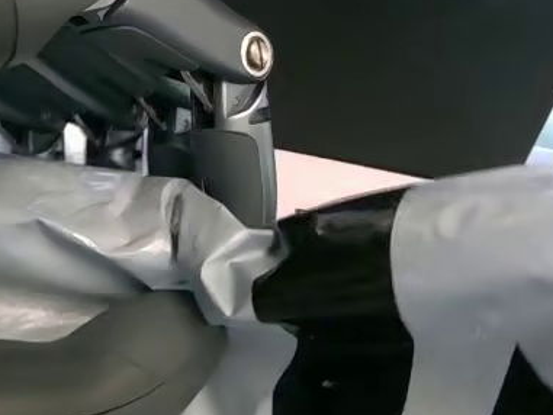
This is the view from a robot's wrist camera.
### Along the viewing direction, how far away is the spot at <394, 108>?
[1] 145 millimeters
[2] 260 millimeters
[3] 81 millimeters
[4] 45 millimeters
[2]

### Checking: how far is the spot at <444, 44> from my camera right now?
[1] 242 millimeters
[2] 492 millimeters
[1]

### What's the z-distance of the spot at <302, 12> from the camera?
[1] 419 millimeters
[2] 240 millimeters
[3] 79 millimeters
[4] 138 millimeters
[2]

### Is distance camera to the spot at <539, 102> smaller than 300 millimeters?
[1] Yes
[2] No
[1]

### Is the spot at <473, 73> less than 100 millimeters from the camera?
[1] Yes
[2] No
[2]

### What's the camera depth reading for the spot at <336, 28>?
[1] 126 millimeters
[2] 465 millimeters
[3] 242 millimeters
[3]

